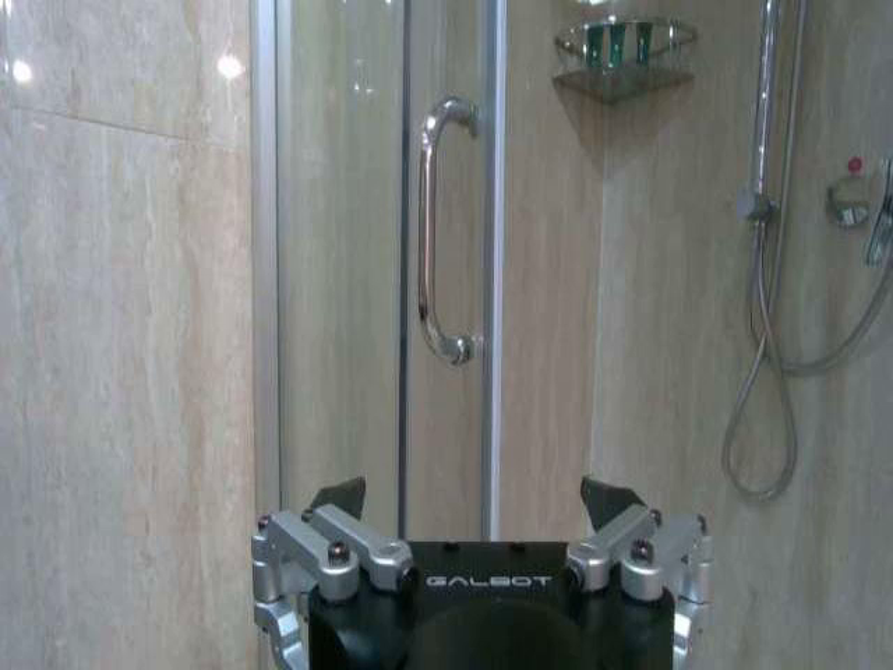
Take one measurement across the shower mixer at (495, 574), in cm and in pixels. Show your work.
Real size: about 15.8 cm
Endpoints: (253, 574), (710, 574)
Size in the image = 710 - 253 = 457 px
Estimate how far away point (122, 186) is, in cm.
56.6
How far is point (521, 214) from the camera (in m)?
1.016
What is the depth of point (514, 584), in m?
0.135
